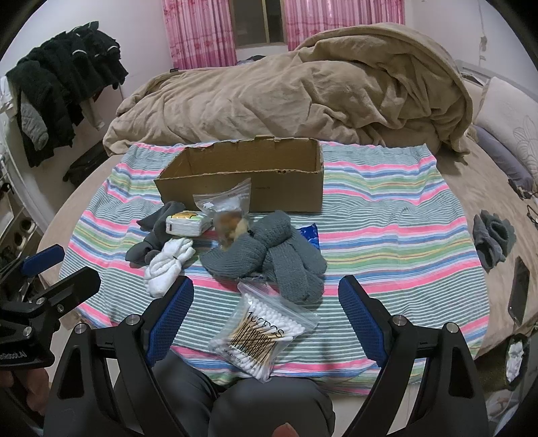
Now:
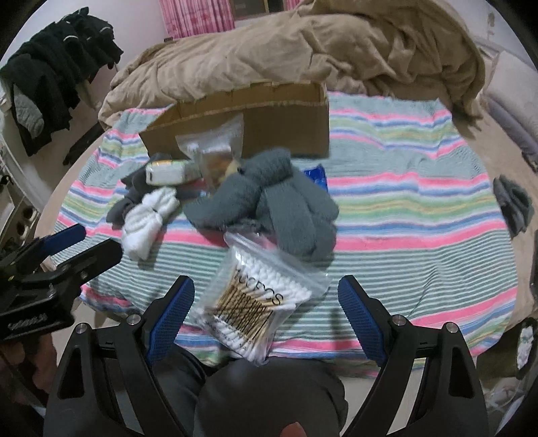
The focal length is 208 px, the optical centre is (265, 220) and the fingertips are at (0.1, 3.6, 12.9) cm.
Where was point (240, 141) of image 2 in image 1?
[248, 200]
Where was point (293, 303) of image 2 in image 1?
[291, 336]
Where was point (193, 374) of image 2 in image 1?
[205, 390]
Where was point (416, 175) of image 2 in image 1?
[397, 226]
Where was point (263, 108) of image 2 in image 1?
[268, 172]
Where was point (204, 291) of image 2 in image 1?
[223, 326]
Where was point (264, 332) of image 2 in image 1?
[269, 357]
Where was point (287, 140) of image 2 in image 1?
[287, 199]
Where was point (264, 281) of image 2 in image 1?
[269, 320]
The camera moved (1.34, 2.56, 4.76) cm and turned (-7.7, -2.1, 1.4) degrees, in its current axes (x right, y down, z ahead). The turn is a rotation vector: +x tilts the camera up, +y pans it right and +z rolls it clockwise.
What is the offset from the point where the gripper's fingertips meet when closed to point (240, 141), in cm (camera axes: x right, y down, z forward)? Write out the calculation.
Same point in image 1: (248, 200)
Lens distortion: too large to triangulate
Depth ~ 20.9 cm
Right of the camera ~ -2.6 cm
Down from the camera ~ -8.5 cm
From the fingertips = (right, down, depth) - fingertips = (-2.6, -8.5, 20.9) - (0.1, 3.6, 12.9) = (-2.7, -12.1, 8.0) cm
If I closed now, would that point be between the fingertips? no
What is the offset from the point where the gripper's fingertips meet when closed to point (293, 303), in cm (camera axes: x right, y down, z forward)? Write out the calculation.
Same point in image 1: (291, 336)
Lens distortion: too large to triangulate
Depth ~ 14.0 cm
Right of the camera ~ 2.0 cm
Down from the camera ~ 5.9 cm
From the fingertips = (right, down, depth) - fingertips = (2.0, 5.9, 14.0) - (0.1, 3.6, 12.9) = (1.9, 2.3, 1.1) cm
If I closed now, would that point be between the fingertips? no
